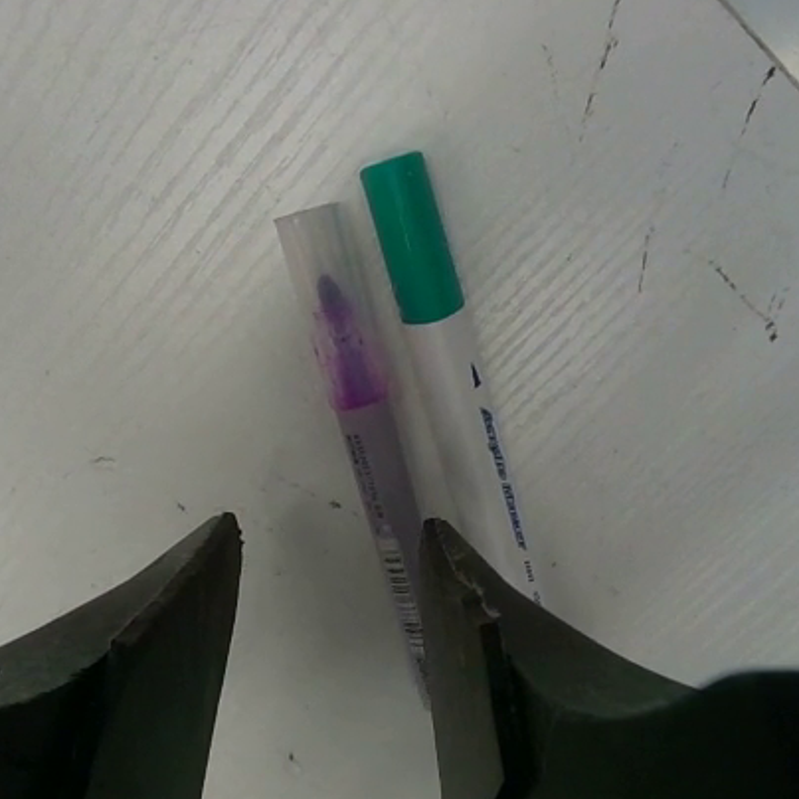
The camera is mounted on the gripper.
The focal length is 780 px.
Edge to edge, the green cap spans 1.2 cm.
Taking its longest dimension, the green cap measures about 3.1 cm.
